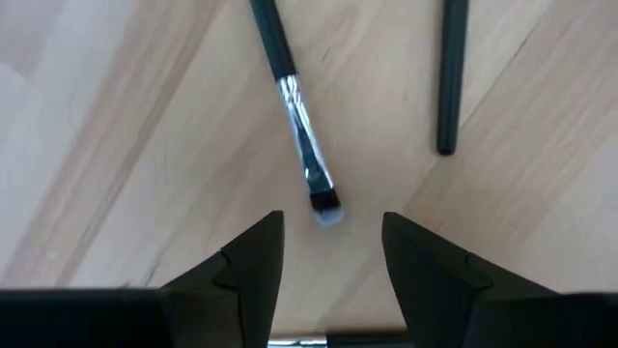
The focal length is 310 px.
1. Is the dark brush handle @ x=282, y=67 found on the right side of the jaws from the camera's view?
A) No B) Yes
A
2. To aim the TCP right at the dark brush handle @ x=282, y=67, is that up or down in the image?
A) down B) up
B
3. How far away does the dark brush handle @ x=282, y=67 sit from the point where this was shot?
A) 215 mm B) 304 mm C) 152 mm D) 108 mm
D
